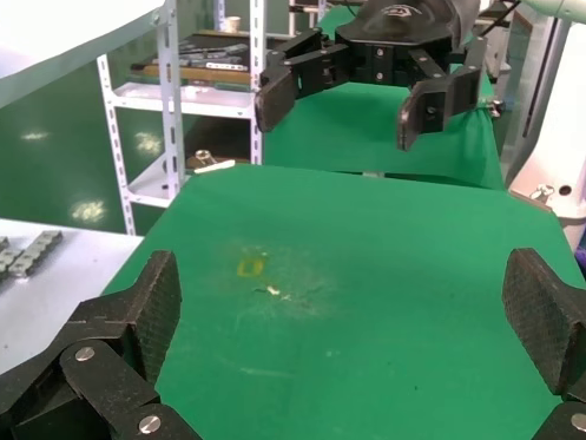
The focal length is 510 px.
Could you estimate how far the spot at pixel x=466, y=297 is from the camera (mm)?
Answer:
647 mm.
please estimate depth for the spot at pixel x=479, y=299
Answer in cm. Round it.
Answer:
65 cm.
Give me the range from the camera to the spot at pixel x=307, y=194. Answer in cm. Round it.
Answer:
86 cm.
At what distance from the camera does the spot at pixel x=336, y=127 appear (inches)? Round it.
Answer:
59 in.
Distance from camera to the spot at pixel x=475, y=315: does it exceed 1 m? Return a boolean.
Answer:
False
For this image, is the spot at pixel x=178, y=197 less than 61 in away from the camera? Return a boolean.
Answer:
True
